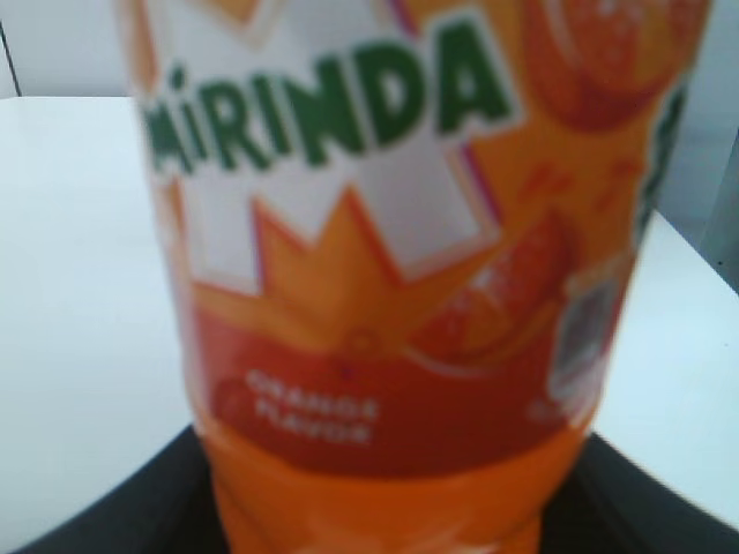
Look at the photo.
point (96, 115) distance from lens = 23.0 inches
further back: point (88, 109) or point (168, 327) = point (88, 109)
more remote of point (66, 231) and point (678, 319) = point (66, 231)
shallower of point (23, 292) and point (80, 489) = point (80, 489)
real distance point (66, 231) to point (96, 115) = 10.5 inches
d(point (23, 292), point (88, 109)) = 14.4 inches
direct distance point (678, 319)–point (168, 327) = 10.3 inches
